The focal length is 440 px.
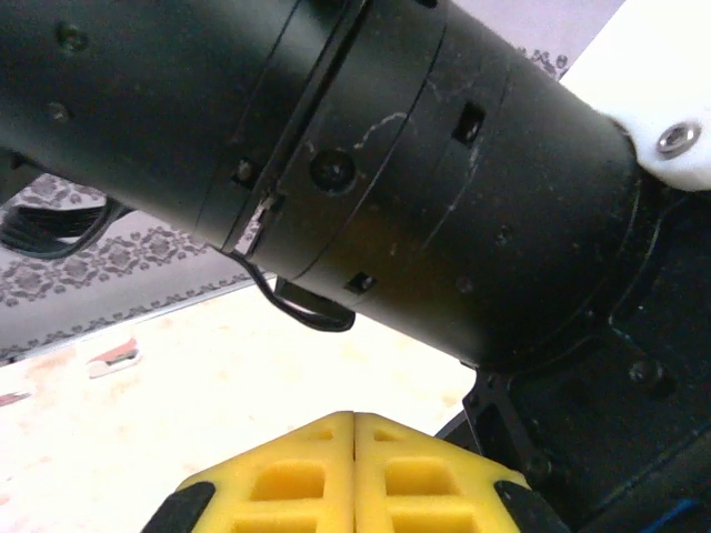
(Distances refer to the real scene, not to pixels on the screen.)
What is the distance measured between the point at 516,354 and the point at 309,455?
0.129 feet

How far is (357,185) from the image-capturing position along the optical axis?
2.29 inches

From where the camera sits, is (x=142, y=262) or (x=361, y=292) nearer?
(x=361, y=292)

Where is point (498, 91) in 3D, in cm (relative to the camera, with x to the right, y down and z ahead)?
(2.0, -2.6, 6.2)

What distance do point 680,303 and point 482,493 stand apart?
0.126 feet

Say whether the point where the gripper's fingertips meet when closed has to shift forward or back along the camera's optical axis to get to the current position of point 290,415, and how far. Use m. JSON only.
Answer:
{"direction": "forward", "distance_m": 0.438}

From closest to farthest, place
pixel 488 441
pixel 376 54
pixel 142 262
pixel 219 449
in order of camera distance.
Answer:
pixel 376 54 < pixel 488 441 < pixel 219 449 < pixel 142 262

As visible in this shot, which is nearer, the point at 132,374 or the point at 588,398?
the point at 588,398

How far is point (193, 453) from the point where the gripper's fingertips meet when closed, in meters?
0.463

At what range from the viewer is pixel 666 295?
0.063 m

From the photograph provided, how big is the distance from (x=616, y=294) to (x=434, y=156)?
37 mm

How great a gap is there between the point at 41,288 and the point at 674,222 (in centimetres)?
75.6

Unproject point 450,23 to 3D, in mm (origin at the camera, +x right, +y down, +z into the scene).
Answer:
(13, -34, 60)

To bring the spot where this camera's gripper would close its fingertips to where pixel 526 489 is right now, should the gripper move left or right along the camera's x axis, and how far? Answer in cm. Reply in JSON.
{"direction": "right", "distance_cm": 2.4}

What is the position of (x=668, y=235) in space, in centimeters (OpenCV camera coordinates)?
(4.7, -0.5, 6.6)

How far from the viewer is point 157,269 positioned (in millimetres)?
715

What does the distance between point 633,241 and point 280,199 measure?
54 mm

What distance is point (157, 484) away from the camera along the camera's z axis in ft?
1.489

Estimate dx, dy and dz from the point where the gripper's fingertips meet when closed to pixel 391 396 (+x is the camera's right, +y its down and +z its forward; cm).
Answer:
(4.5, 12.6, 46.6)

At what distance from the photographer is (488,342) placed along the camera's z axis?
0.244ft

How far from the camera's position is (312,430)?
8.2 cm

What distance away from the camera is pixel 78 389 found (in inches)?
21.64

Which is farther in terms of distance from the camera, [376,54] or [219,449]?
[219,449]

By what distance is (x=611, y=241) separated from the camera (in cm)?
6.7

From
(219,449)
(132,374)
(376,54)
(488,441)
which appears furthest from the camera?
(132,374)

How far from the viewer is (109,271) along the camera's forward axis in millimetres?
672

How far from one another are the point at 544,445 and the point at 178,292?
2.518ft
